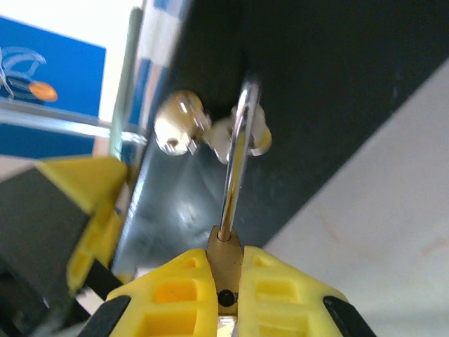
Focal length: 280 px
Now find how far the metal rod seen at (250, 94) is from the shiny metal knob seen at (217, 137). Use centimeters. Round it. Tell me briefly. approx 2 cm
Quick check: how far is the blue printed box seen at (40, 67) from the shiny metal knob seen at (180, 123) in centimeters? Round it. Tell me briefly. The distance is about 71 cm.
